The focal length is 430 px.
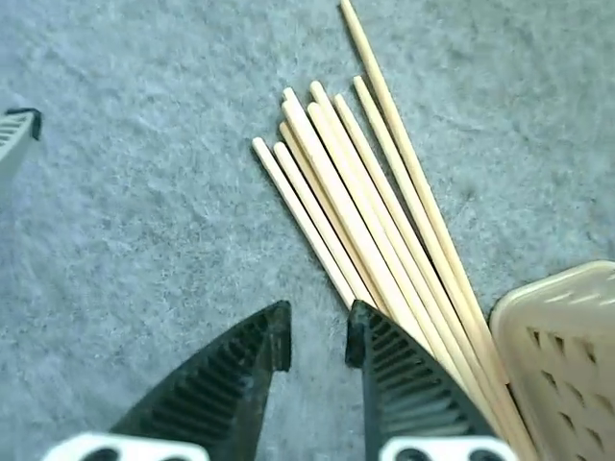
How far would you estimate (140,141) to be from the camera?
0.200m

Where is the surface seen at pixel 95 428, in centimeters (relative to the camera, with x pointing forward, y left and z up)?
(18.2, 9.4, -8.3)

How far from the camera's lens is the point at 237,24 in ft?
0.691

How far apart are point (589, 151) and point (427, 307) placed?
0.111 meters

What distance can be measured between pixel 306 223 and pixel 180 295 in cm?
6.4

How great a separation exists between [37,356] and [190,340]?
6.5 cm

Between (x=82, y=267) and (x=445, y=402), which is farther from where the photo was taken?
(x=82, y=267)

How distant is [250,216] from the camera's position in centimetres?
19.7

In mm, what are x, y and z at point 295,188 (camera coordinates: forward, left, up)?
(198, 11, 19)

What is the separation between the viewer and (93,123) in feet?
0.657

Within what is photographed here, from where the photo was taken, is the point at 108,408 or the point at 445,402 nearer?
the point at 445,402

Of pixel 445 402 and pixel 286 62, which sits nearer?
pixel 445 402

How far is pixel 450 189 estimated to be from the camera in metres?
0.204

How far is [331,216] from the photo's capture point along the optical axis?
19.6 cm

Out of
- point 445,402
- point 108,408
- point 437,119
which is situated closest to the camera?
point 445,402

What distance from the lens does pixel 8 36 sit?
0.205 m

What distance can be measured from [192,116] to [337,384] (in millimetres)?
139

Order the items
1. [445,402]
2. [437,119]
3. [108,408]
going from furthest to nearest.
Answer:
[437,119], [108,408], [445,402]

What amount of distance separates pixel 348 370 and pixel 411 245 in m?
0.062

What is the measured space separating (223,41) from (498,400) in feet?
0.676

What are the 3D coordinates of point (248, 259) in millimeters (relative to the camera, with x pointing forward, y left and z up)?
(195, 32, -13)

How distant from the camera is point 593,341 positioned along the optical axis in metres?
0.129

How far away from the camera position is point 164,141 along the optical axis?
0.201 metres
